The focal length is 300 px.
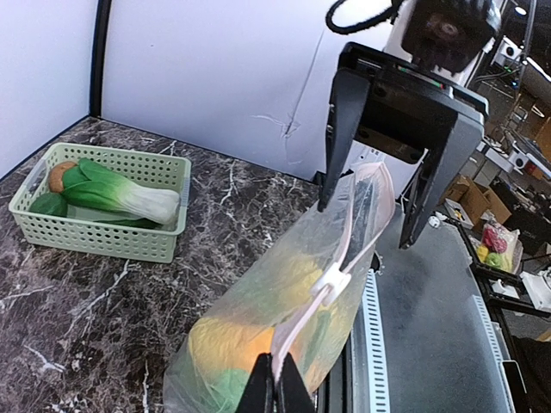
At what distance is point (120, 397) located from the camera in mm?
282

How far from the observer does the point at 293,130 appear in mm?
788

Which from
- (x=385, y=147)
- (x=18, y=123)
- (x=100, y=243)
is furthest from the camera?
(x=18, y=123)

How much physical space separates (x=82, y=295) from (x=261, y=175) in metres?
0.509

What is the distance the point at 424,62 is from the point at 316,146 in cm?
66.0

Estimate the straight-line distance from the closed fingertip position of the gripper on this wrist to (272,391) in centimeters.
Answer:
1.9

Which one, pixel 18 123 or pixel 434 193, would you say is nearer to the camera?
pixel 434 193

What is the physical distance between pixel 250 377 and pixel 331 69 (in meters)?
0.740

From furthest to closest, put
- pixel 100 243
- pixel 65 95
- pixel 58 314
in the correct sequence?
pixel 65 95 > pixel 100 243 > pixel 58 314

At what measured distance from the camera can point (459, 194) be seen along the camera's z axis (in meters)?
2.891

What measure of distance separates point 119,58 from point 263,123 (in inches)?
18.58

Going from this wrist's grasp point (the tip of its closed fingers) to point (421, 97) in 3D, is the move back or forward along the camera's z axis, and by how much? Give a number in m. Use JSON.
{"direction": "forward", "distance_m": 0.053}

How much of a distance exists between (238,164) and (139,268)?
0.402 metres

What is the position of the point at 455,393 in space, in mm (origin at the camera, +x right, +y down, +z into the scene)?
(347, 345, 396)

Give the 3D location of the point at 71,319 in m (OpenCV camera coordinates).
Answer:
(-0.278, 0.157, 0.331)

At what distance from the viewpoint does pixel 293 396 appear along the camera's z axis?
6.5cm

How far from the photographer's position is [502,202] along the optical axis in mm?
2703

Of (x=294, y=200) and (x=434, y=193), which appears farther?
(x=294, y=200)

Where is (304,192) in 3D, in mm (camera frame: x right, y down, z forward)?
(92, -40, 750)

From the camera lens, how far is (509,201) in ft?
8.725

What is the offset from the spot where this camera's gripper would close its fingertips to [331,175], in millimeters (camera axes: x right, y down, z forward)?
(30, -71, 55)

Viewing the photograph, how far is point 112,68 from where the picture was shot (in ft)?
2.373

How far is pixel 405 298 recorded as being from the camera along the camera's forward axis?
1.828 ft

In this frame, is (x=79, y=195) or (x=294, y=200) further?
(x=294, y=200)

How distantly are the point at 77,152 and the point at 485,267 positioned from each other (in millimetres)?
1095

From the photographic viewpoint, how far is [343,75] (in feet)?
0.491

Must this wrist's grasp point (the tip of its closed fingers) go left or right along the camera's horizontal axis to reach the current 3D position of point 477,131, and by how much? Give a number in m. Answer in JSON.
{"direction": "right", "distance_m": 0.114}
